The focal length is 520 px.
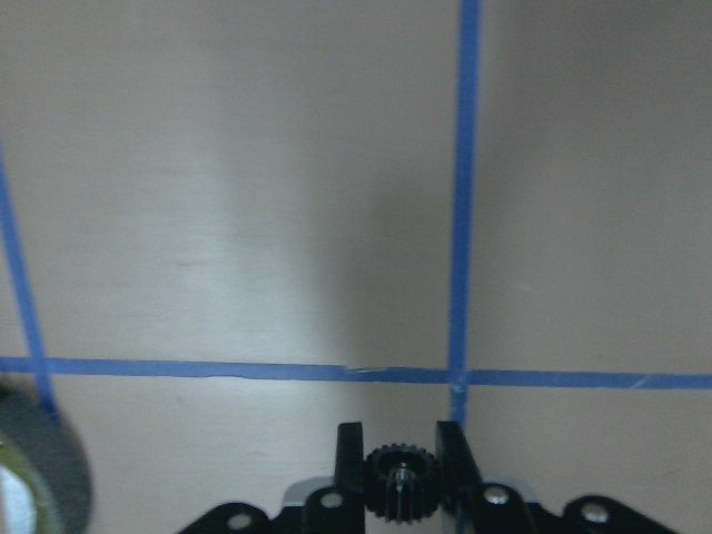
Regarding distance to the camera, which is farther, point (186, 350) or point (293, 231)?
point (186, 350)

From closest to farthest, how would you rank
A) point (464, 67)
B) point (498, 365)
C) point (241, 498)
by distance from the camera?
1. point (464, 67)
2. point (498, 365)
3. point (241, 498)

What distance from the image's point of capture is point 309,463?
1.019 feet

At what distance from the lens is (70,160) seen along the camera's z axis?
0.261m

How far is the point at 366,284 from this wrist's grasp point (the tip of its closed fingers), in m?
0.127

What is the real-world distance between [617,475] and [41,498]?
0.343 m

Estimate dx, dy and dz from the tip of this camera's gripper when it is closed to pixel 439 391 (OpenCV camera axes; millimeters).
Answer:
(34, 12, 135)

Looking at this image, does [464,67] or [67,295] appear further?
[67,295]

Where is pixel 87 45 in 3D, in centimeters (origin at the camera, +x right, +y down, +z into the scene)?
(-12.9, -10.7, 24.5)

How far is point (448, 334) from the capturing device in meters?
0.285

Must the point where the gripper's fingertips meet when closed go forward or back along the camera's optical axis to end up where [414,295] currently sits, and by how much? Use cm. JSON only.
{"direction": "forward", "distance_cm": 11.8}

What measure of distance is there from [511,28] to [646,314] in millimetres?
166

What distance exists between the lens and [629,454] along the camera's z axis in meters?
0.305

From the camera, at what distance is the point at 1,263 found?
0.277m

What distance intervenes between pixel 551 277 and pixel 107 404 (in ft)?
0.858

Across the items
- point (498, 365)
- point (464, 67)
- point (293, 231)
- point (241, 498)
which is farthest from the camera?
point (241, 498)

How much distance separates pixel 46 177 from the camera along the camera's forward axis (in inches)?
10.36

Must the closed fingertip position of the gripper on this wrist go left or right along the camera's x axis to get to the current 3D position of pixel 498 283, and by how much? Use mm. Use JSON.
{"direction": "right", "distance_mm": 62}

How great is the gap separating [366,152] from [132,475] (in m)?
0.240

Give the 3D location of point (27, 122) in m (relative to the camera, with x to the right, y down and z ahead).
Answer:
(-0.165, -0.073, 0.256)

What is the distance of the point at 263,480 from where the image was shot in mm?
314

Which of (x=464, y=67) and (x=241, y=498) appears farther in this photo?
(x=241, y=498)

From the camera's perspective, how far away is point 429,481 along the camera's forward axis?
14.1cm

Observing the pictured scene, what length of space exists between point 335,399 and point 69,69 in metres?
0.219

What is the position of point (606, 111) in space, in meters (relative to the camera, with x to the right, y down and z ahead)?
(0.120, -0.076, 0.250)

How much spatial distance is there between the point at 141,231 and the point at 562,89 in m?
0.223

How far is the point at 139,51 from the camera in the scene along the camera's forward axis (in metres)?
0.245
